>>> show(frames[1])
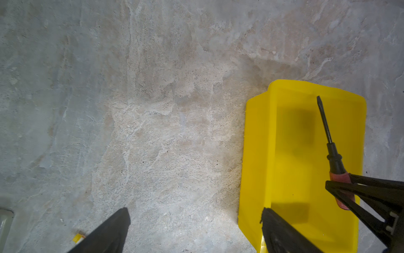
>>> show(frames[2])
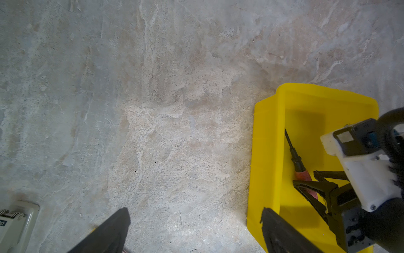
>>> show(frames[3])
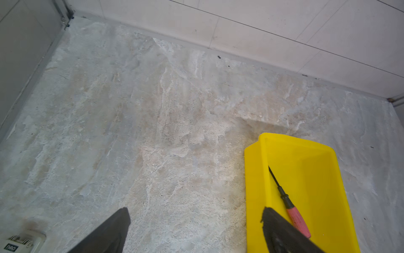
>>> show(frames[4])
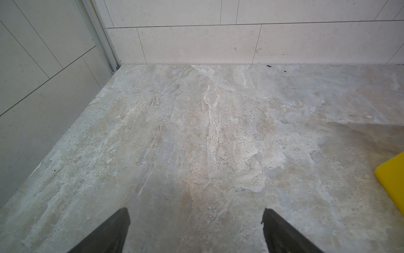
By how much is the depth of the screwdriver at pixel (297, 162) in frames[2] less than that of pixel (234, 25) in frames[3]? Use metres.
0.118

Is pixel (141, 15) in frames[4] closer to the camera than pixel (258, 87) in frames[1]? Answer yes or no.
no

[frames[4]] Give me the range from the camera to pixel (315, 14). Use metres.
0.310

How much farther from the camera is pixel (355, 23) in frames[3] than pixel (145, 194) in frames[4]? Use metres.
0.193

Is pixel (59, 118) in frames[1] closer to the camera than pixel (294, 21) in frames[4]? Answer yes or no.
yes

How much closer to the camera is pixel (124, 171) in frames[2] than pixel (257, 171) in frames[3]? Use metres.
0.042

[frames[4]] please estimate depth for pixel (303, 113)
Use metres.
0.247

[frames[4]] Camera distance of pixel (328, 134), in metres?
0.217

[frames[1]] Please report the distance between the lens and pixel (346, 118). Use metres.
0.245

